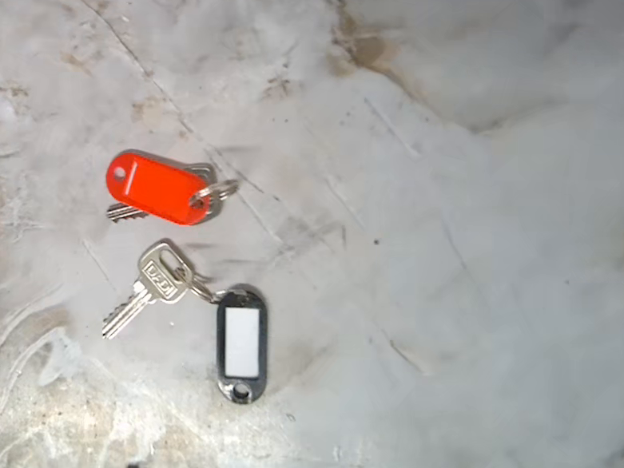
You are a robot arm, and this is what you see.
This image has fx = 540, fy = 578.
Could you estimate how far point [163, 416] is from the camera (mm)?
250 mm
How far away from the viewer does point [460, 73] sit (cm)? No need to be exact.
24 cm
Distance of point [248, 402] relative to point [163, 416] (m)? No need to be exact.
0.04 m
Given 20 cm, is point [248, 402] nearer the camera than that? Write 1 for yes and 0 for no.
0
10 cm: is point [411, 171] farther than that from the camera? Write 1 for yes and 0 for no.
1
